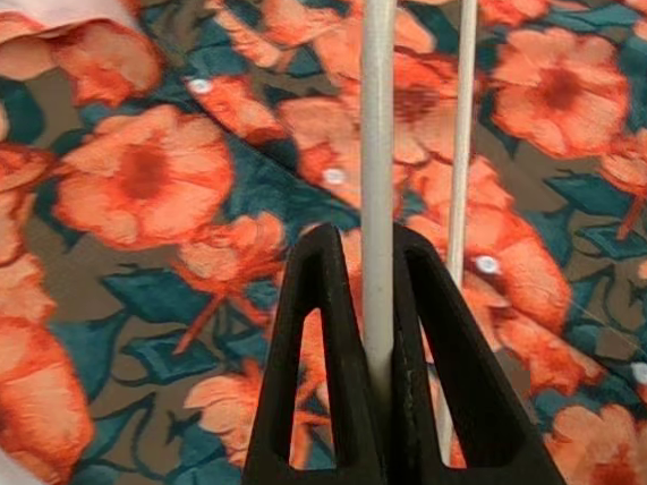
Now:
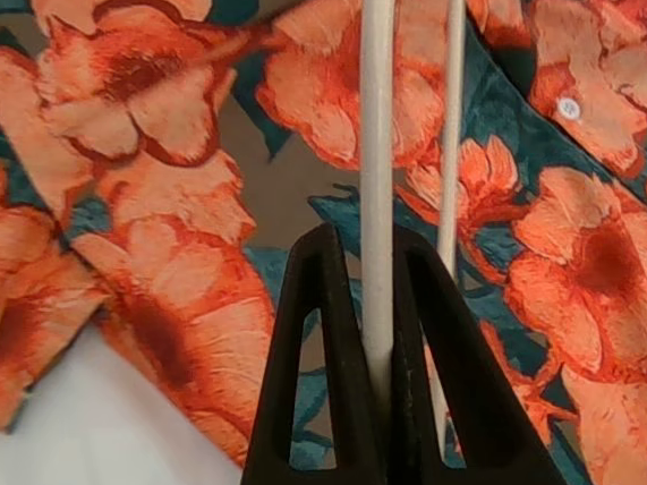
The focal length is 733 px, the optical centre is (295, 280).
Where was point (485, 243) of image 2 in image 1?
[252, 294]
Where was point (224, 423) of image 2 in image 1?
[35, 458]
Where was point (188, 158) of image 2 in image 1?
out of view
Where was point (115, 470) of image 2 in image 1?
out of view
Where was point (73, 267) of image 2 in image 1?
out of view
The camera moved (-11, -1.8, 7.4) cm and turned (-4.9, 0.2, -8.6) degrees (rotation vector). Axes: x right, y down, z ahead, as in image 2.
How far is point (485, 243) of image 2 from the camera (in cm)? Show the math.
Match in image 1: (252, 294)
Lens distortion: small
Without the rotation = (252, 294) rotated by (4.9, -0.2, 8.6) degrees = (252, 225)
Shift in x = 252 - 485 = -233 px
Pixels from centre = 252 - 295 = -43 px
Depth = (focal length * move right - pixels from centre * move ahead) / shift = (733 * (-11) - (-43) * 7.4) / (-233) = (-8063 - (-318.2)) / (-233) = -7744.8 / (-233) = 33.2 cm
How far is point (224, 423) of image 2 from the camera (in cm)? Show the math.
Match in image 1: (35, 458)
Lens distortion: small
Without the rotation = (35, 458) rotated by (4.9, -0.2, 8.6) degrees = (17, 353)
Shift in x = 17 - 224 = -207 px
Pixels from centre = 17 - 295 = -278 px
Depth = (focal length * move right - pixels from centre * move ahead) / shift = (733 * (-11) - (-278) * 7.4) / (-207) = (-8063 - (-2057.2)) / (-207) = -6005.8 / (-207) = 29.0 cm
